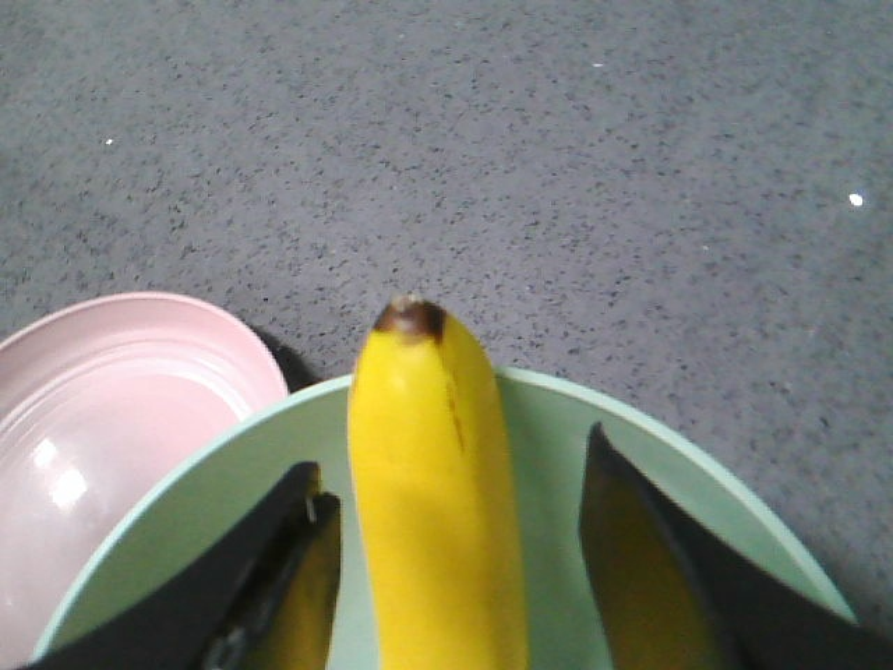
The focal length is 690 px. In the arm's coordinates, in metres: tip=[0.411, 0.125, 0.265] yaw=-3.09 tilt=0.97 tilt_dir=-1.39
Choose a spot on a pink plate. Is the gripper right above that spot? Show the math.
Pink plate: pixel (119, 384)
Going straight down, the gripper lands at: (509, 595)
Gap right in the image ≈ -0.183 m
Gap up in the image ≈ 0.119 m
Image right, in the arm's axes = (cos(yaw), sin(yaw)) = (cos(-3.09), sin(-3.09)) = (-0.999, -0.052)
Image up, in the arm's axes = (-sin(yaw), cos(yaw)) = (0.052, -0.999)
Move = gap right × image right + gap up × image up = -0.183 × (-0.999, -0.052) + 0.119 × (0.052, -0.999) = (0.189, -0.109) m
Target = tip + move = (0.411, 0.125) + (0.189, -0.109) = (0.600, 0.016) m
Length of the move = √(0.189² + (-0.109)²) = 0.218 m
Lined up (within 0.02 m)? 0.218 ≥ 0.02, so no
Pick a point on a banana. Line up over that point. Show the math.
Banana: pixel (426, 425)
Going straight down, the gripper lands at: (509, 595)
Gap right in the image ≈ -0.012 m
Gap up in the image ≈ 0.030 m
Image right, in the arm's axes = (cos(yaw), sin(yaw)) = (cos(-3.09), sin(-3.09)) = (-0.999, -0.052)
Image up, in the arm's axes = (-sin(yaw), cos(yaw)) = (0.052, -0.999)
Move = gap right × image right + gap up × image up = -0.012 × (-0.999, -0.052) + 0.030 × (0.052, -0.999) = (0.014, -0.029) m
Target = tip + move = (0.411, 0.125) + (0.014, -0.029) = (0.425, 0.096) m
Length of the move = √(0.014² + (-0.029)²) = 0.032 m
Lined up to begin with (within 0.02 m)? 0.032 ≥ 0.02, so no
